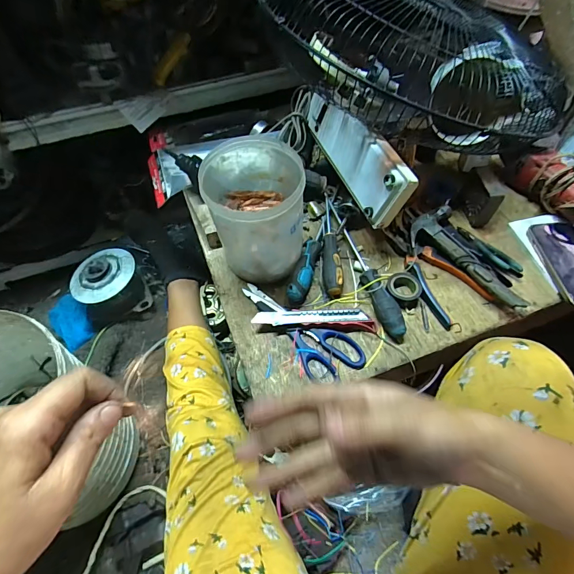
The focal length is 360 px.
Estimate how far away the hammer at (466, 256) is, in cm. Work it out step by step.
Edges: (436, 209), (519, 309)
True span across the line of sight: about 20.9 cm
Span in pixels = sqrt((519 - 436)^2 + (309 - 209)^2) = 130 px
Distance from the camera = focal length * true span / span in pixels = 360 * 20.9 / 130 = 57.9 cm
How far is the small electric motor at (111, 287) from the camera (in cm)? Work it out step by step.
Edges: (93, 254), (122, 319)
True span across the line of sight: about 17.0 cm
Span in pixels = sqrt((122 - 93)^2 + (319 - 254)^2) = 71 px
Distance from the camera = focal length * true span / span in pixels = 360 * 17.0 / 71 = 86.2 cm
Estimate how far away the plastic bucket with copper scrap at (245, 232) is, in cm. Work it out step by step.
Edges: (252, 135), (251, 283)
True span across the line of sight: about 21.9 cm
Span in pixels = sqrt((252 - 251)^2 + (283 - 135)^2) = 148 px
Distance from the camera = focal length * true span / span in pixels = 360 * 21.9 / 148 = 53.3 cm
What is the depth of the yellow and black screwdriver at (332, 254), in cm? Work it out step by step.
Edges: (326, 197), (334, 299)
True span across the line of sight: about 17.3 cm
Span in pixels = sqrt((334 - 326)^2 + (299 - 197)^2) = 102 px
Distance from the camera = focal length * true span / span in pixels = 360 * 17.3 / 102 = 61.1 cm
